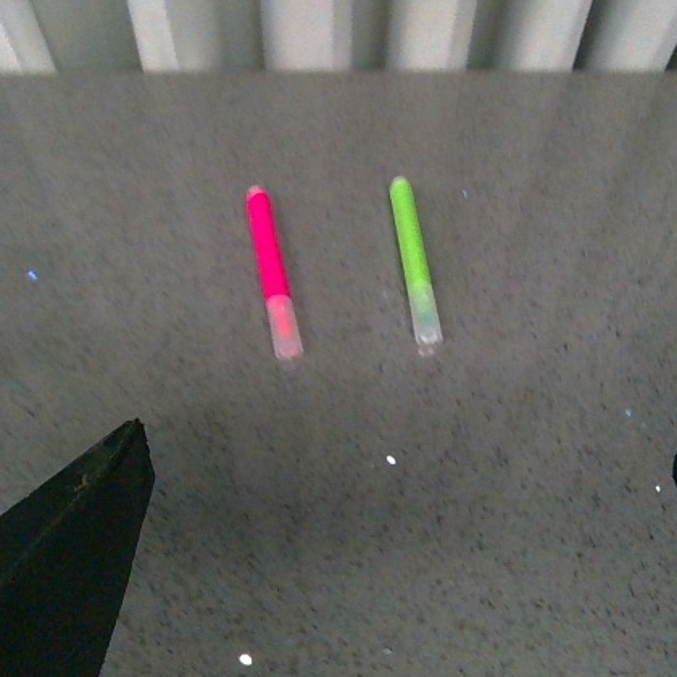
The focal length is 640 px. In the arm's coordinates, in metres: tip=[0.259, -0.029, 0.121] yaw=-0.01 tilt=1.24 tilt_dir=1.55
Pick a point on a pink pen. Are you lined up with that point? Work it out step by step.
Pink pen: pixel (260, 208)
Where the gripper would land if lowered straight down: below the image
Offset right in the image ≈ -0.062 m
Offset up in the image ≈ 0.263 m
Image right, in the arm's axes = (cos(yaw), sin(yaw)) = (cos(-0.01), sin(-0.01)) = (1.000, -0.010)
Image up, in the arm's axes = (-sin(yaw), cos(yaw)) = (0.010, 1.000)
Move = offset right × image right + offset up × image up = -0.062 × (1.000, -0.010) + 0.263 × (0.010, 1.000) = (-0.059, 0.264) m
New position = tip + move = (0.259, -0.029) + (-0.059, 0.264) = (0.200, 0.235) m
Distance to move = √((-0.059)² + 0.264²) = 0.271 m
Lined up (within 0.02 m)? 0.271 ≥ 0.02, so no
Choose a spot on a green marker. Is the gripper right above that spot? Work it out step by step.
Green marker: pixel (403, 205)
Where the gripper would land if lowered straight down: below the image
Offset right in the image ≈ 0.030 m
Offset up in the image ≈ 0.272 m
Image right, in the arm's axes = (cos(yaw), sin(yaw)) = (cos(-0.01), sin(-0.01)) = (1.000, -0.010)
Image up, in the arm's axes = (-sin(yaw), cos(yaw)) = (0.010, 1.000)
Move = offset right × image right + offset up × image up = 0.030 × (1.000, -0.010) + 0.272 × (0.010, 1.000) = (0.033, 0.272) m
New position = tip + move = (0.259, -0.029) + (0.033, 0.272) = (0.292, 0.243) m
Distance to move = √(0.033² + 0.272²) = 0.274 m
Lined up (within 0.02 m)? 0.274 ≥ 0.02, so no
